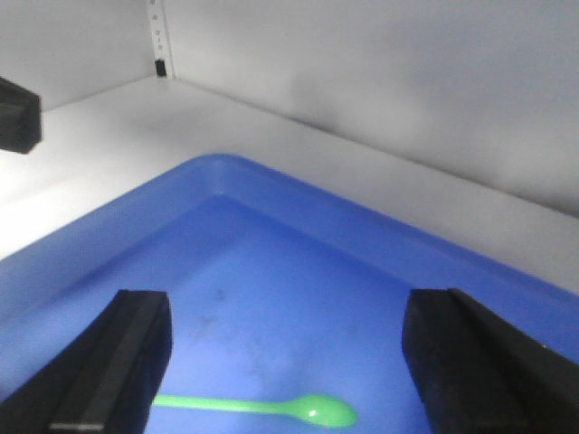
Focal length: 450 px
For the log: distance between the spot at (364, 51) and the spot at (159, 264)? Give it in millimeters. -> Best guess: 280mm.
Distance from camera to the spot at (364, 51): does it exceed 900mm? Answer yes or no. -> no
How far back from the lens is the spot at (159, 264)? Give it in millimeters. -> Roughly 324mm from the viewpoint.
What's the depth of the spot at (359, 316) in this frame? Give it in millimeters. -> Maybe 285mm.
